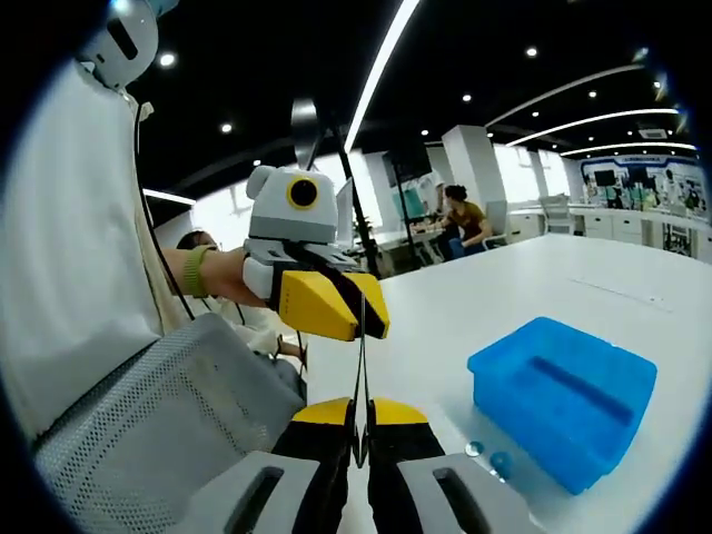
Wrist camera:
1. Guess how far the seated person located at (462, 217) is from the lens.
6 ft.
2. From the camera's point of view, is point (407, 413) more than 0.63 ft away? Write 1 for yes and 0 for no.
0
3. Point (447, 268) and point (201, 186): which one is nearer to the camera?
Point (447, 268).
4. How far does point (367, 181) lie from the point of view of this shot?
13 ft.
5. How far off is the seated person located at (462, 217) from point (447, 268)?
5 ft.
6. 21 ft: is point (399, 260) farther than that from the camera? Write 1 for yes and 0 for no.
0
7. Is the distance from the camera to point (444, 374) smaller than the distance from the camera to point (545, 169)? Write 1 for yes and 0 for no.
1
